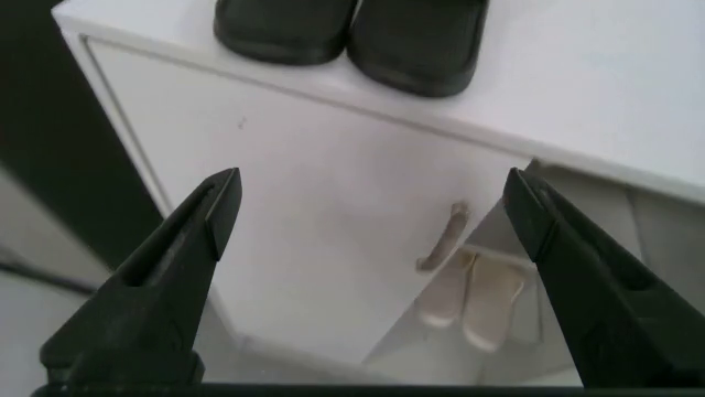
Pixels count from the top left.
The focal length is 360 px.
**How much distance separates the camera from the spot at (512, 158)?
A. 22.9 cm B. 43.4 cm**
A

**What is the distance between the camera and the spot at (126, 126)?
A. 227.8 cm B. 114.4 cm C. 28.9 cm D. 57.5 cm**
C

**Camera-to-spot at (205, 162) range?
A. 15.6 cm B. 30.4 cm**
B

